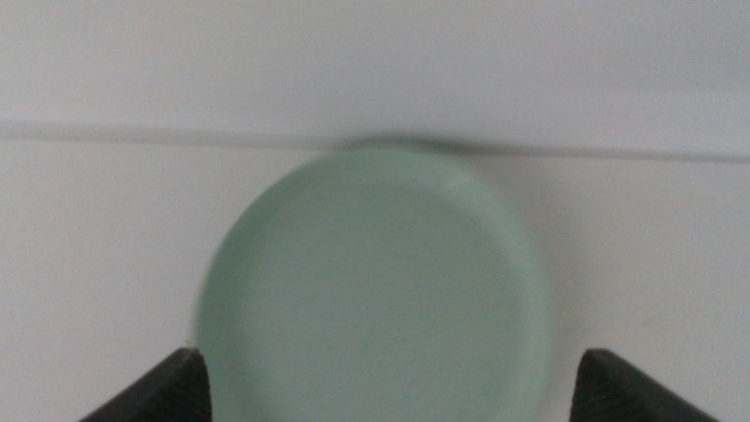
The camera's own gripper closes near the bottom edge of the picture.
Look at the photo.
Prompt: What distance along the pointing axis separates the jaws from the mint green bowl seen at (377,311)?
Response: 17.9 cm

